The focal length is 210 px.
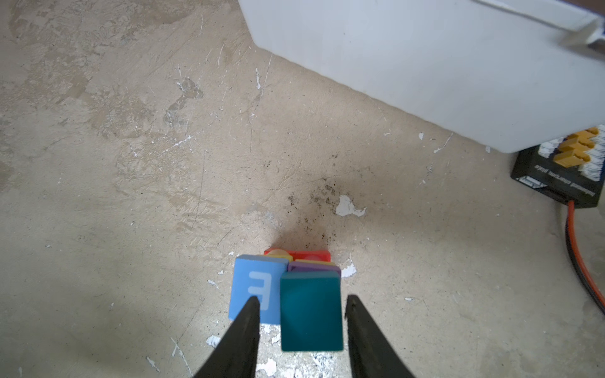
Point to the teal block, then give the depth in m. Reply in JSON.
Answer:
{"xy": [309, 311], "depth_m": 0.095}

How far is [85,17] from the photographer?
0.275 meters

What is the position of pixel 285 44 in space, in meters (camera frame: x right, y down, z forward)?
(-0.018, -0.140, 0.221)

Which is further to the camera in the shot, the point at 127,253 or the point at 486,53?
the point at 127,253

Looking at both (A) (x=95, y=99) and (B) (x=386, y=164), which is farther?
(A) (x=95, y=99)

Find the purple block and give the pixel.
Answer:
(314, 266)

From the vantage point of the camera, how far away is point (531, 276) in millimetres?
207

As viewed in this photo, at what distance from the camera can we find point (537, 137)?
18.0 cm

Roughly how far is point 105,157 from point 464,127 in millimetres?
388

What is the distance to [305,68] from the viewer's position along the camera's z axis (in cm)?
25.2

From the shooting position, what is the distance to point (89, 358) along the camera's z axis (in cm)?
20.9

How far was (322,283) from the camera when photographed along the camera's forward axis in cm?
9.5

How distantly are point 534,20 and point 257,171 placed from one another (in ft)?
0.725

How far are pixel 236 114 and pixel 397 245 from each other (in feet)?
0.726

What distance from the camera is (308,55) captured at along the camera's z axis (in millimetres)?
220

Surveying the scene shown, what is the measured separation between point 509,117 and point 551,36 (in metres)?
0.074

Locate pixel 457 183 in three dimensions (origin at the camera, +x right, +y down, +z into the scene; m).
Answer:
(0.164, -0.004, 0.224)

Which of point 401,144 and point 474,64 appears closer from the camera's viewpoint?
point 474,64

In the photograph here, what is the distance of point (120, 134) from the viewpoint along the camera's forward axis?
0.247 meters
